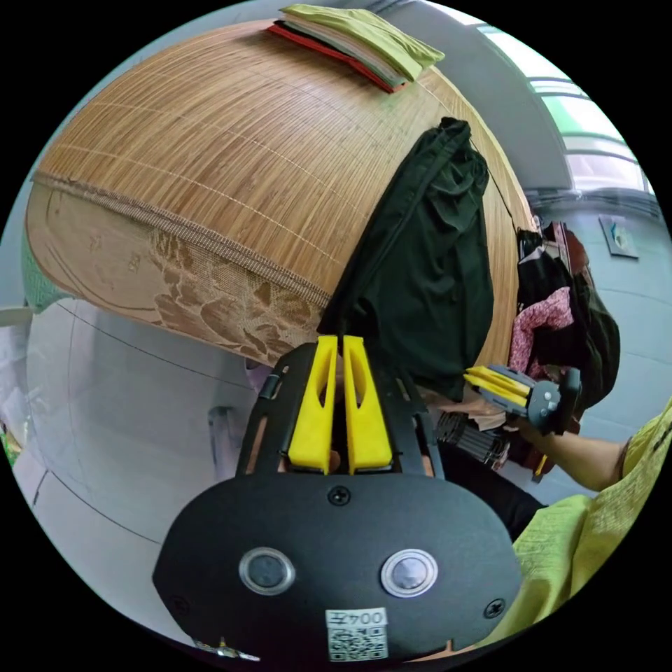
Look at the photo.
1. pixel 329,246 or pixel 383,278 nearer to camera
A) pixel 383,278 B) pixel 329,246
B
2. Guess how far pixel 417,334 is from the lens.
A) 512 mm B) 1008 mm C) 260 mm
C
3. need distance pixel 417,334 to pixel 329,246
A) 164 mm B) 260 mm C) 410 mm
A
4. Measure the straight-line distance from pixel 227,211 to pixel 460,204.
A) 400 mm B) 855 mm
A
